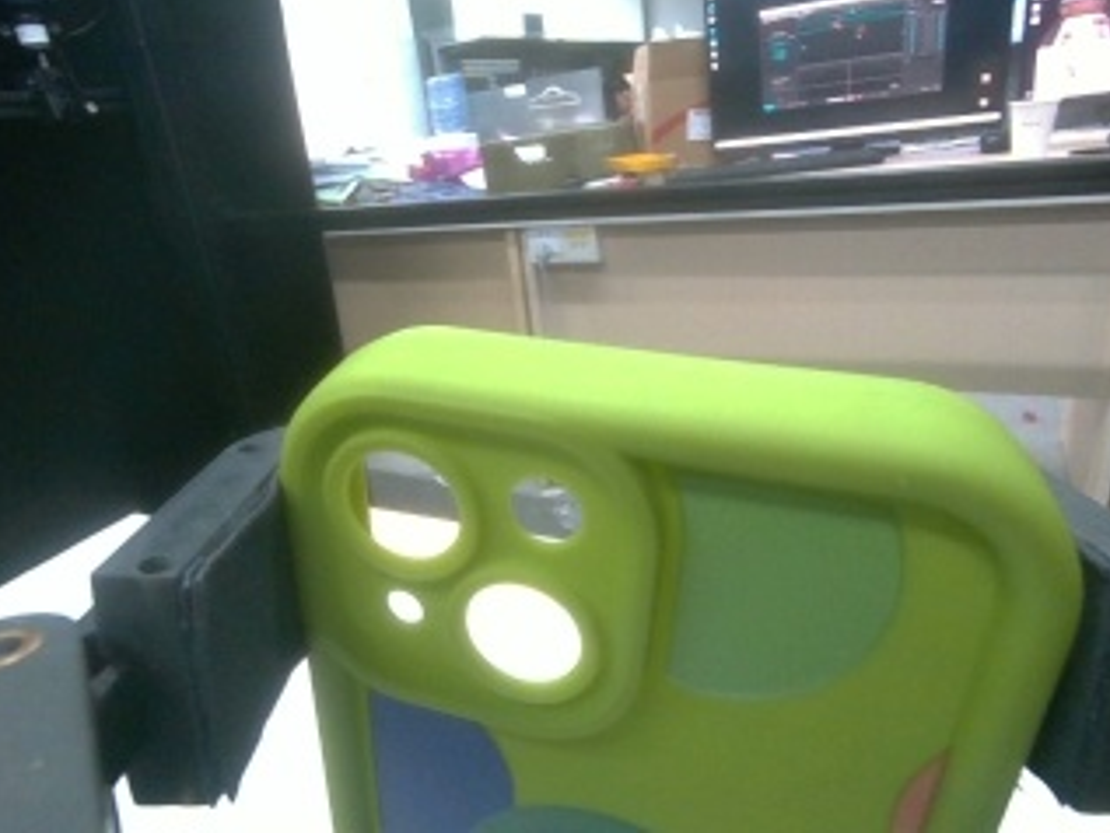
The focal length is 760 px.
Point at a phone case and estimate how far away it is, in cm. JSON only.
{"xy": [712, 617], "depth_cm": 7.6}
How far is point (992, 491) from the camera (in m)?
0.06
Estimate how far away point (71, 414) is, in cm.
134.2
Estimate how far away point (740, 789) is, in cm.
8.1
